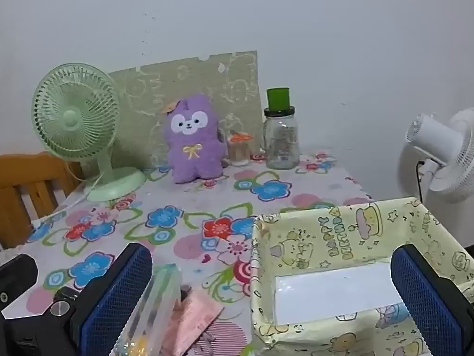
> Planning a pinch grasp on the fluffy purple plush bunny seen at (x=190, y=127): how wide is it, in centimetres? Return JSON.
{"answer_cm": 12.7}
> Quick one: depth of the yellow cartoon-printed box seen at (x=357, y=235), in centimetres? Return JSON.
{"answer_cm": 31.9}
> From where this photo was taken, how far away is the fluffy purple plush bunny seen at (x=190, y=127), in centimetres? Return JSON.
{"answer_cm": 65.9}
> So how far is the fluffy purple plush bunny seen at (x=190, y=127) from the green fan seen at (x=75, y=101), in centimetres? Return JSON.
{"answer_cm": 27.6}
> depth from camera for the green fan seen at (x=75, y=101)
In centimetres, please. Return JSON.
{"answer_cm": 47.7}
